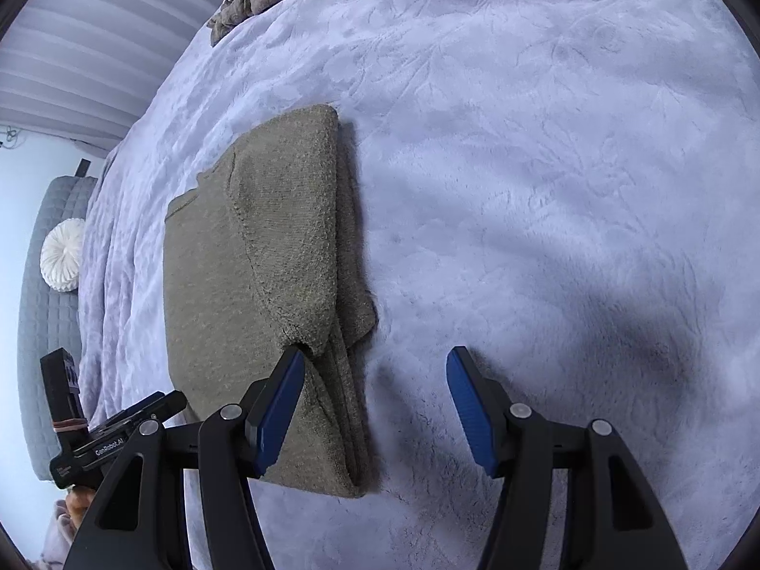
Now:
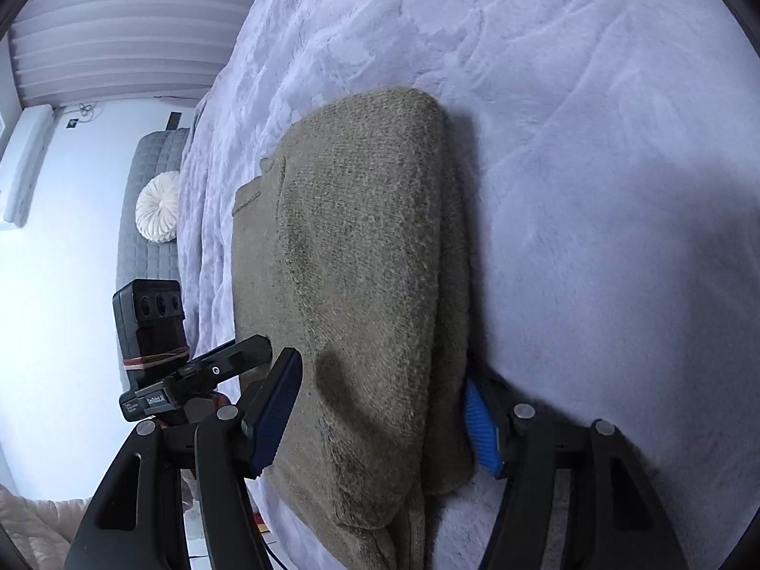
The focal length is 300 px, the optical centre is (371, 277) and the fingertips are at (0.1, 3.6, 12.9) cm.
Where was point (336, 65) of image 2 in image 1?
[275, 100]
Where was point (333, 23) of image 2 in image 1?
[273, 76]
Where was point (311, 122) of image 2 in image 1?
[259, 128]
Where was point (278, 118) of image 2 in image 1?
[219, 141]
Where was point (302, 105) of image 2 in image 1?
[243, 128]
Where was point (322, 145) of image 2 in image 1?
[268, 136]
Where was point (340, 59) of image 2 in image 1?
[279, 97]
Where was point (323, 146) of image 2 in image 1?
[269, 136]
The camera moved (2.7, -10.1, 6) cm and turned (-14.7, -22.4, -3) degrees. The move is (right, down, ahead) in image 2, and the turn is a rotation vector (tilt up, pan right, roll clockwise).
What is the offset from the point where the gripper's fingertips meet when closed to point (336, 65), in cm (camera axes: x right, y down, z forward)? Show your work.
Match in image 1: (275, 100)
Lens distortion: too large to triangulate
Depth by eye ≈ 14.1 cm
Right of the camera ≈ -2.1 cm
Down from the camera ≈ -12.3 cm
Offset = (right, down, depth) - fingertips = (-2.1, -12.3, 14.1) - (0.1, 3.6, 12.9) = (-2.2, -15.9, 1.2) cm
Between the fingers? no
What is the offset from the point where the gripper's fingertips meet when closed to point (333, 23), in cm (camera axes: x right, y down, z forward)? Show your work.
Match in image 1: (273, 76)
Lens distortion: large, but it has little effect on this depth
Without the rotation = (273, 76) rotated by (14.7, 22.4, 3) degrees = (400, -50)
Shift in y = -50 - 23 = -73 px
Pixels from centre = -50 - 277 = -327 px
Depth = (focal length · move down - pixels from centre · move ahead) / shift = (300 · (-10.1) - (-327) · 6) / (-73) = (-3030 - (-1962)) / (-73) = -1068 / (-73) = 14.6 cm
Right of the camera ≈ -2.6 cm
Down from the camera ≈ -17.1 cm
Offset = (right, down, depth) - fingertips = (-2.6, -17.1, 14.6) - (0.1, 3.6, 12.9) = (-2.7, -20.7, 1.7) cm
Between the fingers? no
